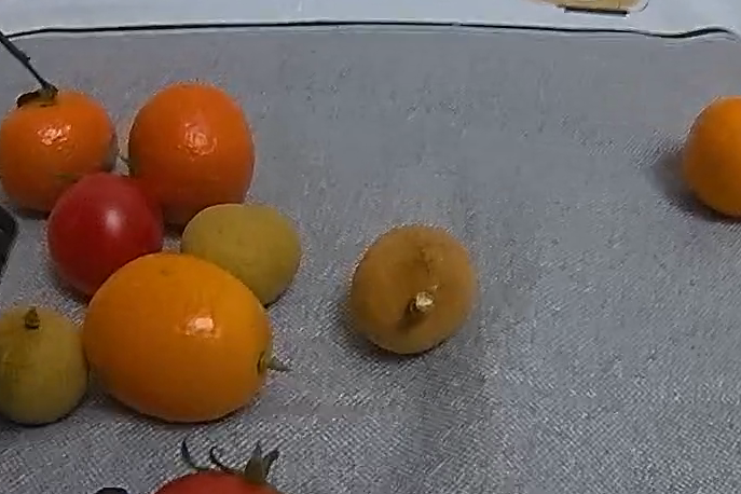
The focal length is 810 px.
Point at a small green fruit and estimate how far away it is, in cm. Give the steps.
Location: (250, 239)
Opposite edges: (201, 211), (294, 274)
Size in the image = √((294 - 201)² + (274 - 211)²) = 112 px
Physical size ≈ 2.7 cm
Distance = focal length · physical size / size in the image = 810 · 2.7 / 112 = 19.5 cm
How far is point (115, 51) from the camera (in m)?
0.302
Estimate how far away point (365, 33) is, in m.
0.317
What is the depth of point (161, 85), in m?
0.280
